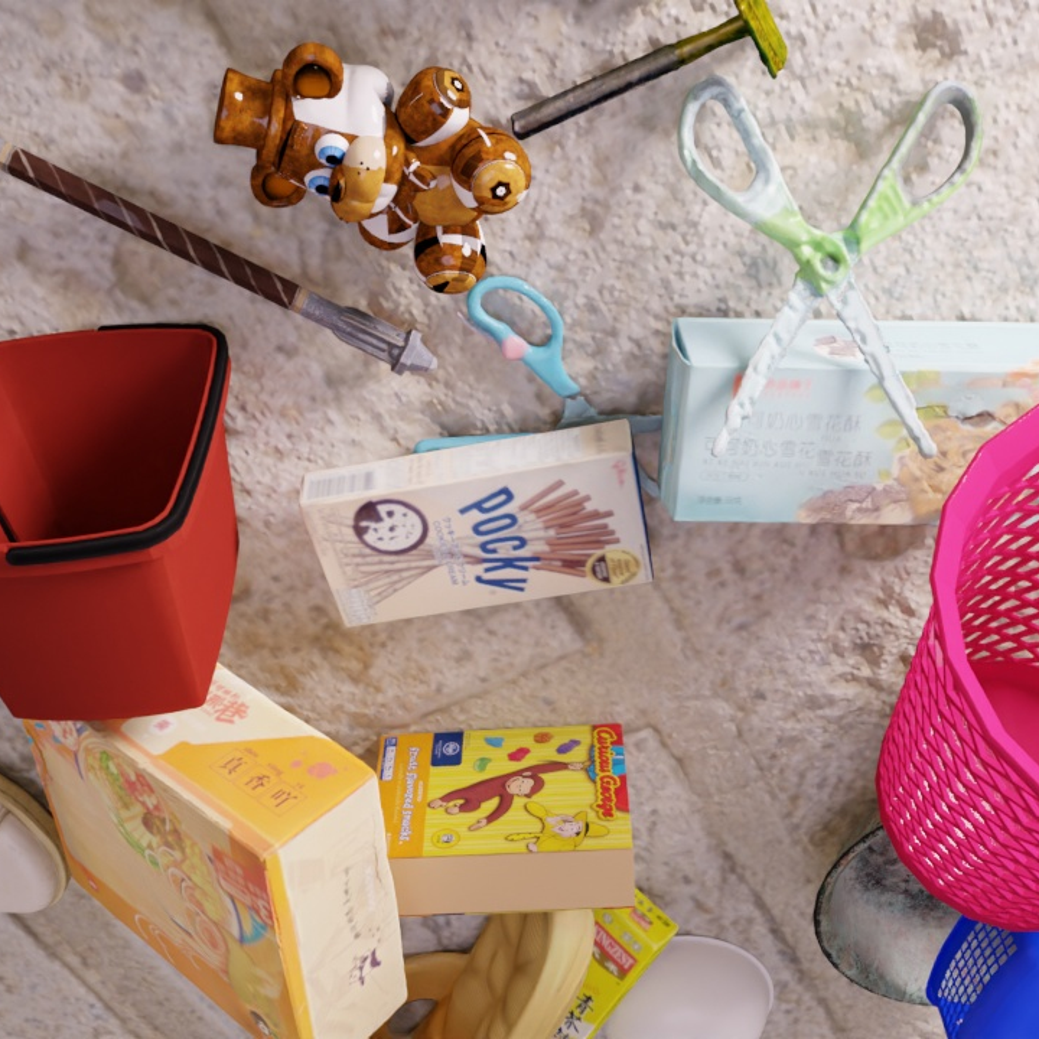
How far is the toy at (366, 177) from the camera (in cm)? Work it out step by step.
Edges: (227, 71), (506, 212)
Actual size ≈ 11.9 cm
Size in pixels = √((506 − 227)² + (212 − 71)²) = 313 px
Focal length ≈ 1320 px
Distance from the camera = focal length × actual size / size in pixels = 1320 × 11.9 / 313 = 50.2 cm
